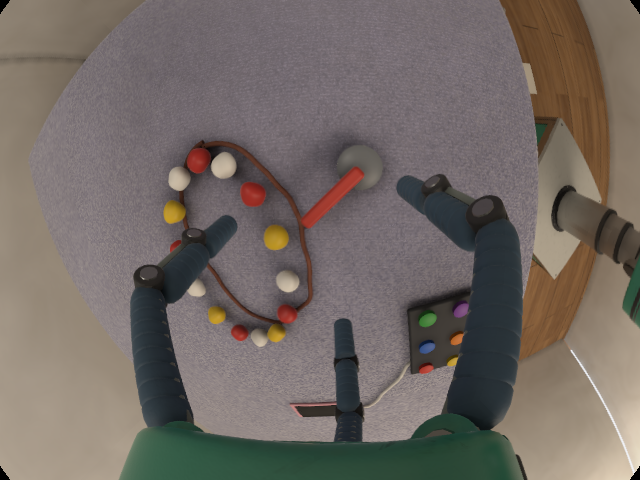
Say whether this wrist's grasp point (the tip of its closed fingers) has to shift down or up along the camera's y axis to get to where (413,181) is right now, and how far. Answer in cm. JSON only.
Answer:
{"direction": "up", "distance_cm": 4.2}

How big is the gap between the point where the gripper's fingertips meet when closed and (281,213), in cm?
11.0

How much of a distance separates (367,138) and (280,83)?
4.15 inches

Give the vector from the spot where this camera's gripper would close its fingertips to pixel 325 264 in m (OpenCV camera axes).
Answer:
(0.003, 0.021, 0.116)

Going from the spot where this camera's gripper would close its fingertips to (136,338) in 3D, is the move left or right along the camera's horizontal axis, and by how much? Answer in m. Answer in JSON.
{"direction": "left", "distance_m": 0.064}

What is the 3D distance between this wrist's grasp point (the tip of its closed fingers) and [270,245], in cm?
9.8

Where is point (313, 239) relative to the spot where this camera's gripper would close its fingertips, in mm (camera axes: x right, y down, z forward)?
(-11, -9, 103)

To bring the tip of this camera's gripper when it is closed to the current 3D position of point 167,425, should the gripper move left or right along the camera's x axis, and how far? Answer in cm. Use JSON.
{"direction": "left", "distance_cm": 4.2}

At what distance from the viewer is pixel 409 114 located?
8.00 inches

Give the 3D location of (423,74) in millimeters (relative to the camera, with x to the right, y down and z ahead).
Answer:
(105, -168, 183)

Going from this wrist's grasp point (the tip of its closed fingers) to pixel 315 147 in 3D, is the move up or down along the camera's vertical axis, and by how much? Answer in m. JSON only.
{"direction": "up", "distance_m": 0.102}

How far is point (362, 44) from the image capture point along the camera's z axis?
176mm

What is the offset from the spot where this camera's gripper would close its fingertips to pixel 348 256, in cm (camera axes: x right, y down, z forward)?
(3.0, 1.1, 10.9)

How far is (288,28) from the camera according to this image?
172 mm

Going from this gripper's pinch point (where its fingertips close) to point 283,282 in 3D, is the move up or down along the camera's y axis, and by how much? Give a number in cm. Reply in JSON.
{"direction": "down", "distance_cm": 4.0}

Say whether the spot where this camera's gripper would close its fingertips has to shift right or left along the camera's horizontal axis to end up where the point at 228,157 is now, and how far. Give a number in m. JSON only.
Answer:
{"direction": "left", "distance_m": 0.095}

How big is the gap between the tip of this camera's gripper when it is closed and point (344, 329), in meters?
0.07

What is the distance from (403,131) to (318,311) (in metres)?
0.25

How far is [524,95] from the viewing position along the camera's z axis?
0.17 meters

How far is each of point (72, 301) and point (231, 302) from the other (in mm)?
866
